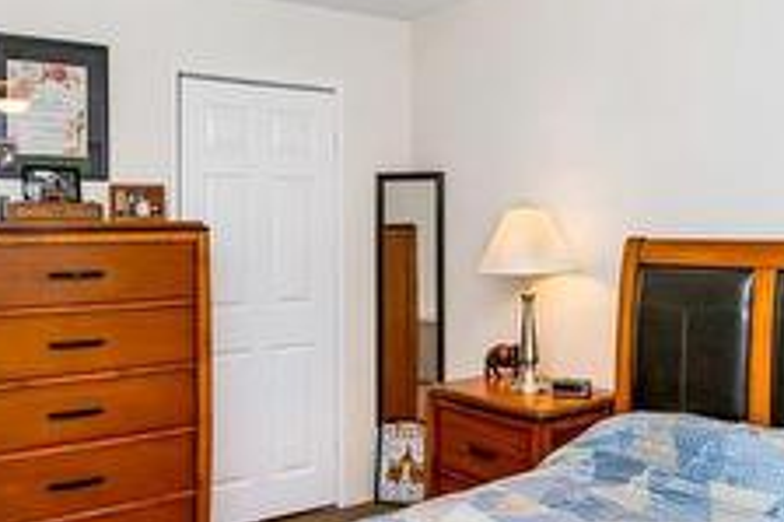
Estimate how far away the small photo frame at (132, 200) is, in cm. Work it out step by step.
Edges: (106, 200), (167, 201)
Real span ≈ 24.7 cm
Span in pixels = √((167 - 106)² + (201 - 200)²) = 61 px
Focal length ≈ 900 px
Depth = focal length × real span / span in pixels = 900 × 24.7 / 61 = 364.4 cm
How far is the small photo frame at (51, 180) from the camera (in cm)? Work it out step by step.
Edges: (20, 182), (82, 182)
Real span ≈ 23.5 cm
Span in pixels = 82 - 20 = 62 px
Depth = focal length × real span / span in pixels = 900 × 23.5 / 62 = 341.1 cm
